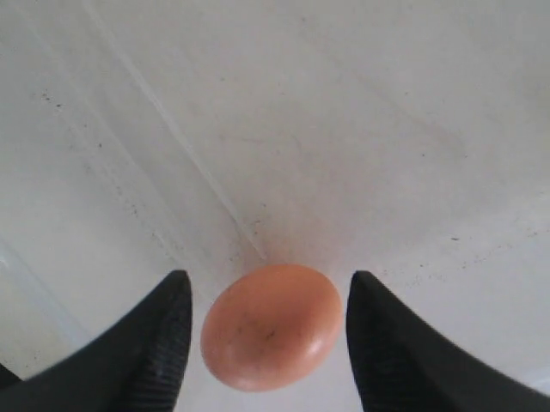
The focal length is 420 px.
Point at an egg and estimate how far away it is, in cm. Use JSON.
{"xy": [272, 326], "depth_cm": 14.0}
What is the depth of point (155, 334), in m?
0.09
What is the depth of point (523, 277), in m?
0.16
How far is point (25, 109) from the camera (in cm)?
17.1
